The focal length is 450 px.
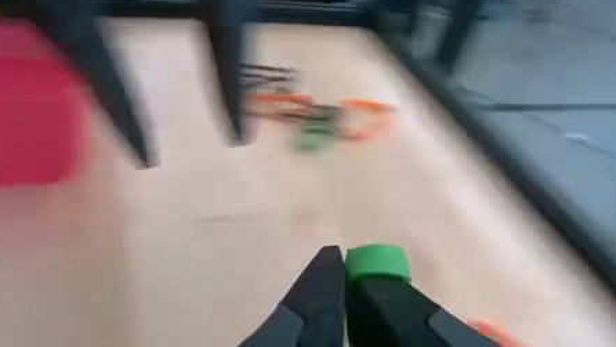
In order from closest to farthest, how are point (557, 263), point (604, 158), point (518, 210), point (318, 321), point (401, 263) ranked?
point (318, 321)
point (401, 263)
point (557, 263)
point (518, 210)
point (604, 158)

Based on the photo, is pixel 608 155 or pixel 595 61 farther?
pixel 595 61

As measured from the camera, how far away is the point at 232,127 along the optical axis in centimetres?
14.8

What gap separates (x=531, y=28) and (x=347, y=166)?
155.31 inches

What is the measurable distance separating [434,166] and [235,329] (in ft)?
0.756

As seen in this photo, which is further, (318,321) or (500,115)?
(500,115)

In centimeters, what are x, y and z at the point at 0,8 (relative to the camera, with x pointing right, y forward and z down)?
(-9.5, 14.0, -5.1)

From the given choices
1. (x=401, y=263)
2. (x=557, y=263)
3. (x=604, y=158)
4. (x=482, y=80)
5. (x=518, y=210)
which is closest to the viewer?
(x=401, y=263)

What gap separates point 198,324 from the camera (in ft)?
0.777

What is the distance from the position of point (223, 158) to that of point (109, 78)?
0.217 m

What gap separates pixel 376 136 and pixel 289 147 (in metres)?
0.087

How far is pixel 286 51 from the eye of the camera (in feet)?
1.692

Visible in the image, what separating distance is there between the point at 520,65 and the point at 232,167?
316.0 centimetres

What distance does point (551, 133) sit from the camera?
2.374 meters

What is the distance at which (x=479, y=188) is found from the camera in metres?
0.377

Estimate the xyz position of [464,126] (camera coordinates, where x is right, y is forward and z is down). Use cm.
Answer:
(14.9, 43.1, -4.4)

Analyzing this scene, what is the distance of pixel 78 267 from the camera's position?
250mm

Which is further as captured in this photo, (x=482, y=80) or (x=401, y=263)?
(x=482, y=80)

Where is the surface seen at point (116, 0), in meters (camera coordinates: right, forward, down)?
(-0.212, 0.501, -0.191)

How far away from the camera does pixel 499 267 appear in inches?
12.22

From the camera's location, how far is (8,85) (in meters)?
0.369

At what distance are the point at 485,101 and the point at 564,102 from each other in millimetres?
560

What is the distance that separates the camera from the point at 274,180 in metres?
0.339
